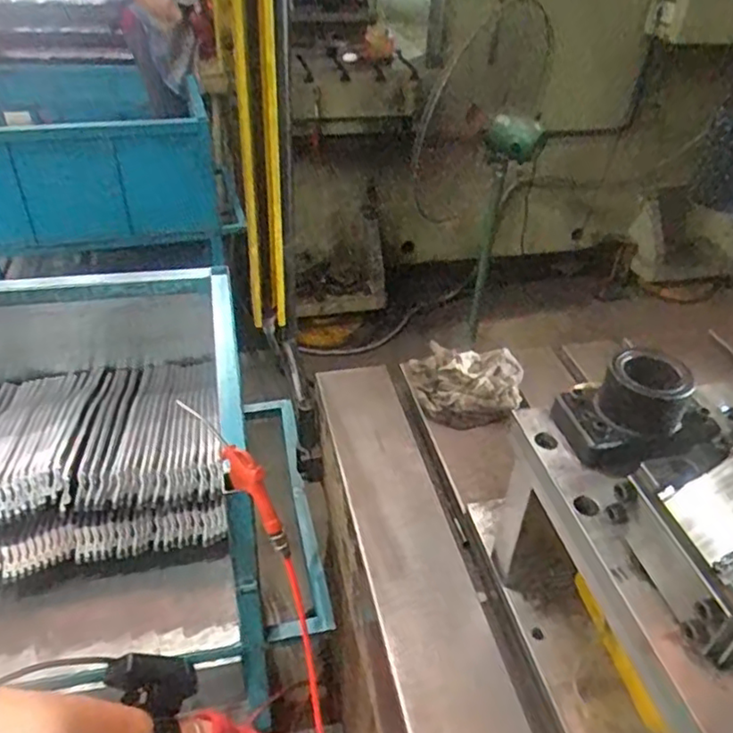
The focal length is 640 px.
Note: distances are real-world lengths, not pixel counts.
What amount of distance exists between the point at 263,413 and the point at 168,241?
113.4 cm

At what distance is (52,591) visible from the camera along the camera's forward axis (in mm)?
1167

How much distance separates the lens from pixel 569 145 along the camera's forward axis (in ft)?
8.873

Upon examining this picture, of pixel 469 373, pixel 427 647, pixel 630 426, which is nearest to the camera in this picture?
pixel 630 426

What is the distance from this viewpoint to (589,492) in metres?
0.536

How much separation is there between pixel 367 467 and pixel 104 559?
62.4cm

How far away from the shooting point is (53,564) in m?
1.156

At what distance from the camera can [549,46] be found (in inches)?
87.65

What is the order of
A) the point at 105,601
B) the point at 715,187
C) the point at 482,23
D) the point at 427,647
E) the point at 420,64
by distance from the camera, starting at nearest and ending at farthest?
the point at 715,187
the point at 427,647
the point at 105,601
the point at 482,23
the point at 420,64

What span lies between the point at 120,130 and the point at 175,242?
1.697 feet

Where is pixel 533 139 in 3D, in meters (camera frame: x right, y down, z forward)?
(0.538, -0.730, 2.055)

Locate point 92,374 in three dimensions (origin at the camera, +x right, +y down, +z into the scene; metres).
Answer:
(-0.599, 0.017, 1.397)

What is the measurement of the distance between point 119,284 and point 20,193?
41.04 inches

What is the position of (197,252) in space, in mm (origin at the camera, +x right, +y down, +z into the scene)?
(-677, -455, 2559)

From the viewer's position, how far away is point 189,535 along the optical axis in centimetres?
119.7

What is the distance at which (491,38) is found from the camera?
2.004 meters

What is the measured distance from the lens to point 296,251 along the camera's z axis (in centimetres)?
283.9

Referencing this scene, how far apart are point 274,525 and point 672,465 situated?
55.3cm

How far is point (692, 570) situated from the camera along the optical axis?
435 mm

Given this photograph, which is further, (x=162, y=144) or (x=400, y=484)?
(x=162, y=144)

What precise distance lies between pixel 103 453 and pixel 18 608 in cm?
30.6

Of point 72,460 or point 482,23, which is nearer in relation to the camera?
point 72,460

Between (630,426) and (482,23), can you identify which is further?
(482,23)
